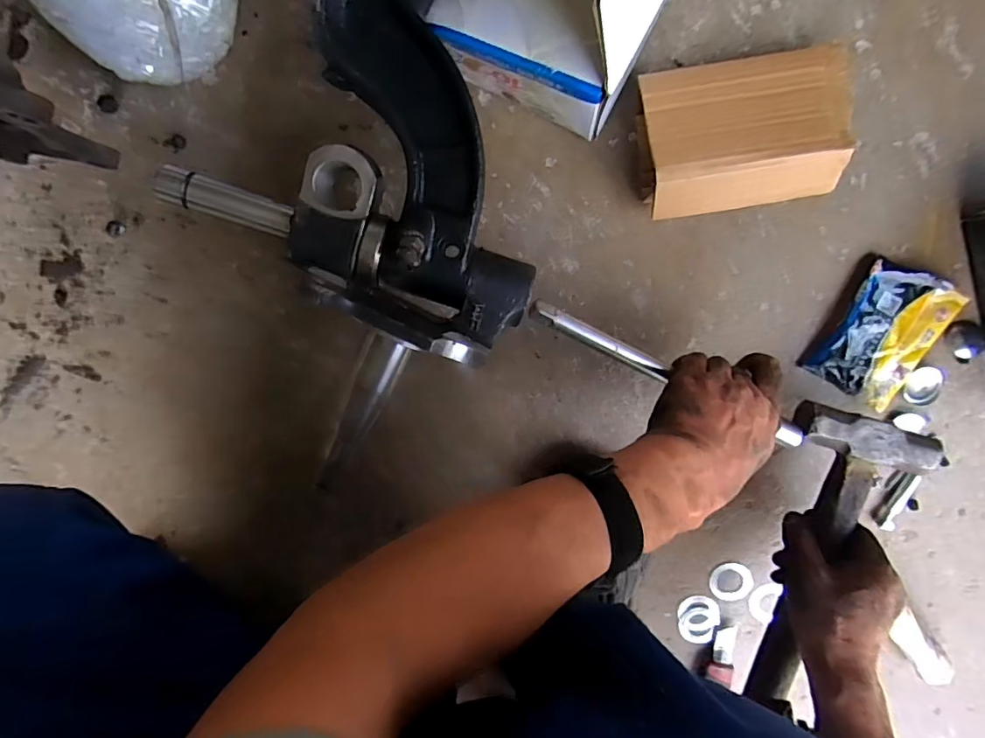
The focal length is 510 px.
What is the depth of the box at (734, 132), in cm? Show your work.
Endpoints: (648, 147), (852, 114)
Actual span ≈ 16.9 cm
Apparent span = √((852 - 648)² + (147 - 114)²) = 207 px
Depth = focal length · actual span / apparent span = 510 · 16.9 / 207 = 41.6 cm
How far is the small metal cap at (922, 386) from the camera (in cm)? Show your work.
Endpoints: (903, 385), (942, 385)
Actual span ≈ 3.5 cm
Apparent span = 942 - 903 = 39 px
Depth = focal length · actual span / apparent span = 510 · 3.5 / 39 = 45.8 cm
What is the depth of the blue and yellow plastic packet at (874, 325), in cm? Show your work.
Endpoints: (928, 271), (843, 392)
Actual span ≈ 13.0 cm
Apparent span = √((928 - 843)² + (392 - 271)²) = 148 px
Depth = focal length · actual span / apparent span = 510 · 13.0 / 148 = 44.8 cm
